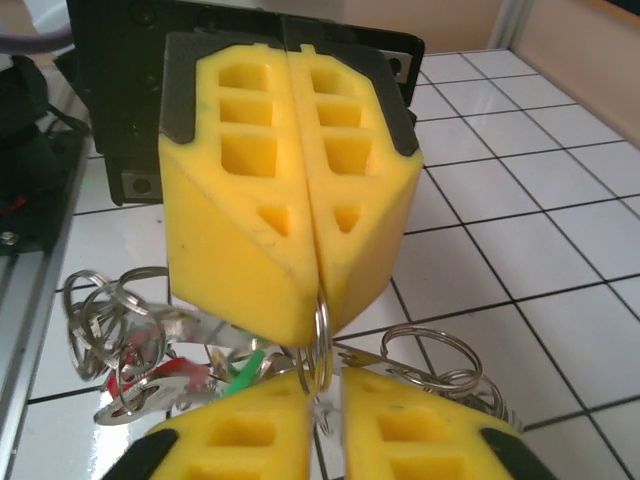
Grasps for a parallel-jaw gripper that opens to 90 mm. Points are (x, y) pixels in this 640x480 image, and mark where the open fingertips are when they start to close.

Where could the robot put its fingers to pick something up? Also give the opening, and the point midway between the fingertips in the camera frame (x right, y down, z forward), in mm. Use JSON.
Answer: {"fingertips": [[429, 354], [439, 323]], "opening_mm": 31, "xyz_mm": [95, 78, 324]}

